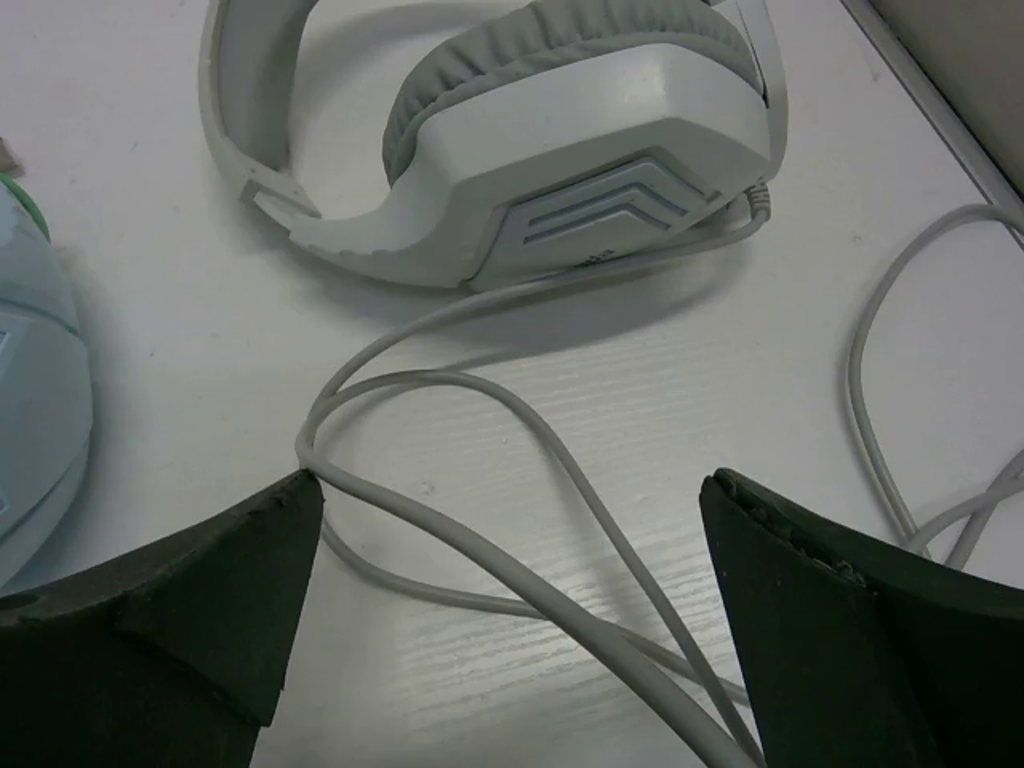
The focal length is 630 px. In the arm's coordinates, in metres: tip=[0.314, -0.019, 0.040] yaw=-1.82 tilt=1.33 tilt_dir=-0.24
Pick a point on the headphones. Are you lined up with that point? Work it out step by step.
Headphones: pixel (570, 135)
Where the gripper would land if lowered vertically: (518, 546)
Offset right in the picture ≈ 0.016 m
Offset up in the picture ≈ 0.079 m
Picture right, in the arm's axes = (cos(yaw), sin(yaw)) = (cos(-1.82), sin(-1.82)) = (-0.247, -0.969)
Picture up, in the arm's axes = (-sin(yaw), cos(yaw)) = (0.969, -0.247)
Move = offset right * picture right + offset up * picture up = 0.016 * (-0.247, -0.969) + 0.079 * (0.969, -0.247) = (0.073, -0.035) m
Target = tip + move = (0.314, -0.019) + (0.073, -0.035) = (0.387, -0.054) m
Distance to move = sqrt(0.073^2 + (-0.035)^2) = 0.081 m
Lined up (within 0.02 m)? 0.081 >= 0.02, so no
